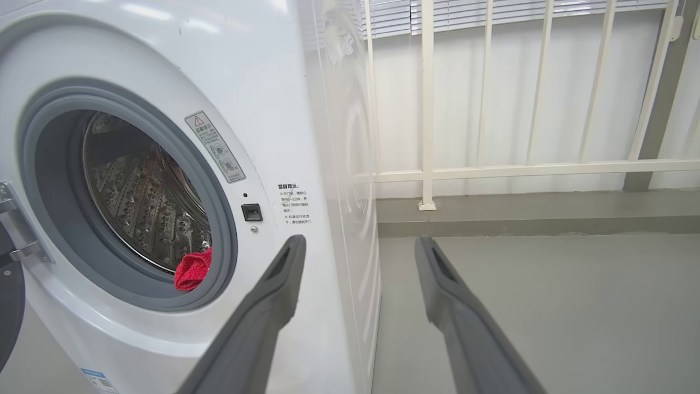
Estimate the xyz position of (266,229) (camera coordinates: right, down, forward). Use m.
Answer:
(-0.105, 0.041, 0.343)

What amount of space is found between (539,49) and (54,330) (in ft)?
5.644

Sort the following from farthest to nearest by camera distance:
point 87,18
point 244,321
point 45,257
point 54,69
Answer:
1. point 45,257
2. point 54,69
3. point 87,18
4. point 244,321

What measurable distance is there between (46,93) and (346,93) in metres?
0.378

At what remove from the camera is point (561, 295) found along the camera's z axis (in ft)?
2.570

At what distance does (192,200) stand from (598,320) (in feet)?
3.875

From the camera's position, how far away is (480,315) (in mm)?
70

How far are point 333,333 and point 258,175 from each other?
23.6 cm

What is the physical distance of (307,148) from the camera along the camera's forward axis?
0.919ft

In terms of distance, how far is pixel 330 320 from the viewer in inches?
14.13

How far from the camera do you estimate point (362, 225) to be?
20.53 inches

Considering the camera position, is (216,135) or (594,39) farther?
(594,39)

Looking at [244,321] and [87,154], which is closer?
[244,321]

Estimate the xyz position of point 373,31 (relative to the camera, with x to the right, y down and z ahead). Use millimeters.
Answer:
(96, -697, 1204)

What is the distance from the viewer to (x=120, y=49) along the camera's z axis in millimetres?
293

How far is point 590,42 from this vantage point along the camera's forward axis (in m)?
1.061

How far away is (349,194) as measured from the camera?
41.0 cm

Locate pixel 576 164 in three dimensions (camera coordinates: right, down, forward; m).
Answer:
(0.953, -0.139, 1.140)

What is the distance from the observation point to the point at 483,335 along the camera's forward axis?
0.065 meters

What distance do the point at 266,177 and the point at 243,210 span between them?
68 mm

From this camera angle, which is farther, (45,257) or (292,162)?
(45,257)

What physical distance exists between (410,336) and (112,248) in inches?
27.47

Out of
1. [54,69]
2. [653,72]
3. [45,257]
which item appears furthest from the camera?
[653,72]
